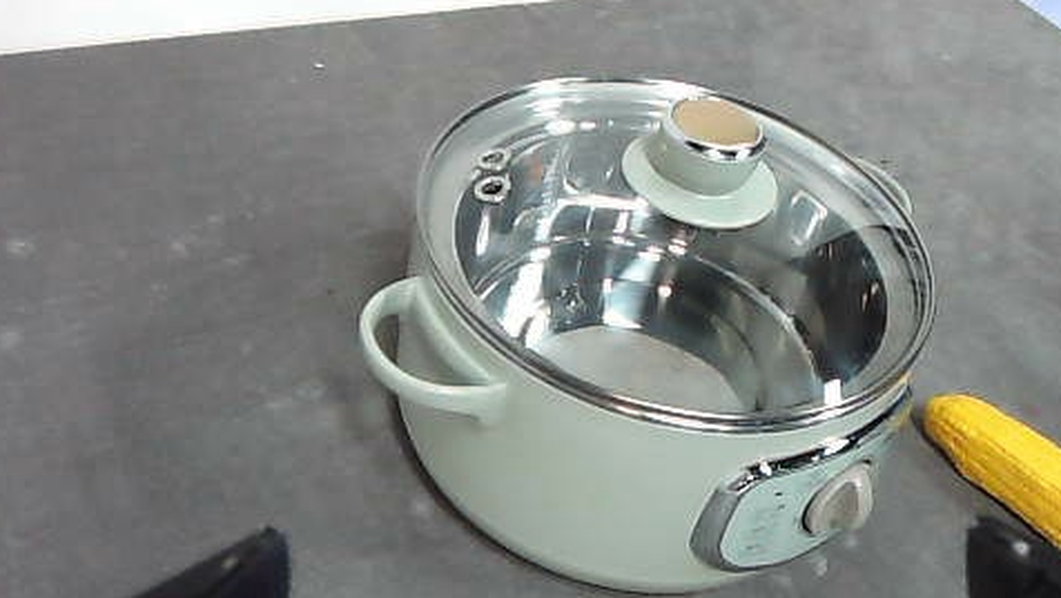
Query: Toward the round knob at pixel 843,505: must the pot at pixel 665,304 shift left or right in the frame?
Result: right
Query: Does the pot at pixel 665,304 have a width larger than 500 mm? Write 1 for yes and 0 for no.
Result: 0
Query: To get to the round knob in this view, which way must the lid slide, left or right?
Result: right
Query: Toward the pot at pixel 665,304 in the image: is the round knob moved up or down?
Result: up
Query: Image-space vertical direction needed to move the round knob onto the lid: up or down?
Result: up
